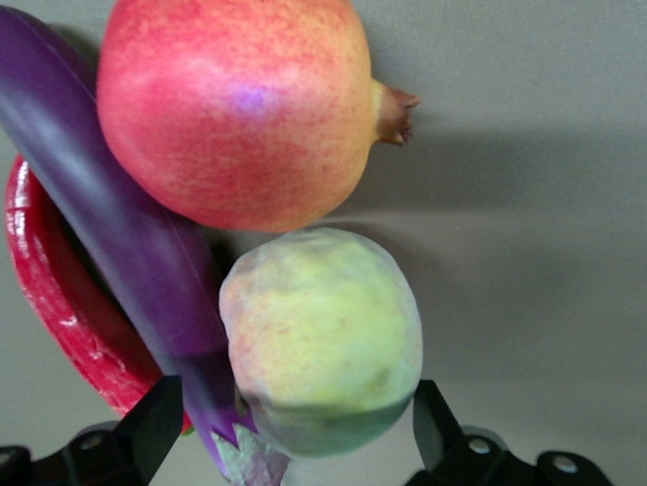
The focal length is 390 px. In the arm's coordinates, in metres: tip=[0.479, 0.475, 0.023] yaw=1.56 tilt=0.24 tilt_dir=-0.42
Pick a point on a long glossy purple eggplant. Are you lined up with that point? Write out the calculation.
Long glossy purple eggplant: at (152, 253)
Spot straight below the gripper: (300, 387)
Error right in the picture ≈ -0.048 m
Error up in the picture ≈ 0.063 m
Picture right, in the arm's axes = (cos(yaw), sin(yaw)) = (cos(1.56), sin(1.56)) = (0.011, 1.000)
Picture up, in the arm's axes = (-sin(yaw), cos(yaw)) = (-1.000, 0.011)
Move = error right × picture right + error up × picture up = -0.048 × (0.011, 1.000) + 0.063 × (-1.000, 0.011) = (-0.064, -0.047) m
Goal = tip + move = (0.479, 0.475) + (-0.064, -0.047) = (0.415, 0.428) m
Length of the move = √((-0.064)² + (-0.047)²) = 0.079 m
Lined up (within 0.02 m)? 0.079 ≥ 0.02, so no
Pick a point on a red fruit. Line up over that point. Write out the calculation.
Red fruit: at (244, 108)
Spot straight below the gripper: (300, 387)
Error right in the picture ≈ -0.001 m
Error up in the picture ≈ 0.110 m
Picture right, in the arm's axes = (cos(yaw), sin(yaw)) = (cos(1.56), sin(1.56)) = (0.011, 1.000)
Picture up, in the arm's axes = (-sin(yaw), cos(yaw)) = (-1.000, 0.011)
Move = error right × picture right + error up × picture up = -0.001 × (0.011, 1.000) + 0.110 × (-1.000, 0.011) = (-0.110, 0.000) m
Goal = tip + move = (0.479, 0.475) + (-0.110, 0.000) = (0.369, 0.475) m
Length of the move = √((-0.110)² + 0.000²) = 0.110 m
Lined up before moving (within 0.02 m)? 0.110 ≥ 0.02, so no
